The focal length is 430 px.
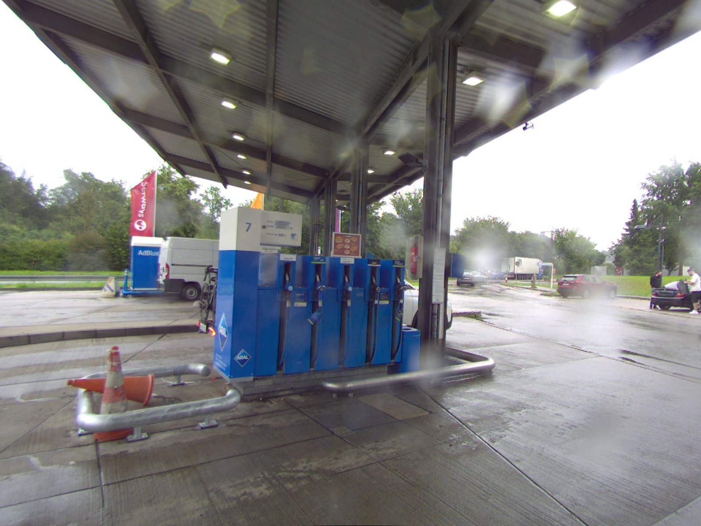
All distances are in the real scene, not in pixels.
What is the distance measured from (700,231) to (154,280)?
54728mm

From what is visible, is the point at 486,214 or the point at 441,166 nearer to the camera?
the point at 441,166

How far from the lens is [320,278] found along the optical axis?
514cm

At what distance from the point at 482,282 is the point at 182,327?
2026 inches

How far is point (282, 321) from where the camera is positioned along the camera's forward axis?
478 centimetres

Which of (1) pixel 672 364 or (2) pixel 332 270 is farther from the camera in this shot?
(1) pixel 672 364

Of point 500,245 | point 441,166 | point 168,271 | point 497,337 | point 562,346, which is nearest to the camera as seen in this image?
point 441,166

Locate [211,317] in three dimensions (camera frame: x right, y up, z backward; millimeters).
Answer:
(-1442, -539, -4508)

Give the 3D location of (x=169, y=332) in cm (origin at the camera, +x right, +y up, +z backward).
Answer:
(-364, -136, -877)

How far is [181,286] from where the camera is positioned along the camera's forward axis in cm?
1721

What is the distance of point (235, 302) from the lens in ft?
15.1

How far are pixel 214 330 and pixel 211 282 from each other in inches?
26.0

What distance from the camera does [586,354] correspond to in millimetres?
7380

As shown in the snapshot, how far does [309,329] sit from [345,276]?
0.75 metres

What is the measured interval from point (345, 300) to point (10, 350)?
560 cm

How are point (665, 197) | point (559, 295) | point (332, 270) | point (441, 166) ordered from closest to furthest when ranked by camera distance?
point (332, 270) → point (441, 166) → point (559, 295) → point (665, 197)

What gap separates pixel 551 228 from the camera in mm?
77972

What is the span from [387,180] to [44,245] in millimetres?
33701

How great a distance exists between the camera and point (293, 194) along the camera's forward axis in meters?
26.7

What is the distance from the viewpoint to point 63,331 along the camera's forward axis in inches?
320

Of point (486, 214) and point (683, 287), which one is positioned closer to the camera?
point (683, 287)

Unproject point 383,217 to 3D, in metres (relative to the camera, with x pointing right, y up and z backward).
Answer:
(4.15, 5.53, -54.30)

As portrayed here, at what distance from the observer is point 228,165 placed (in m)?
21.0
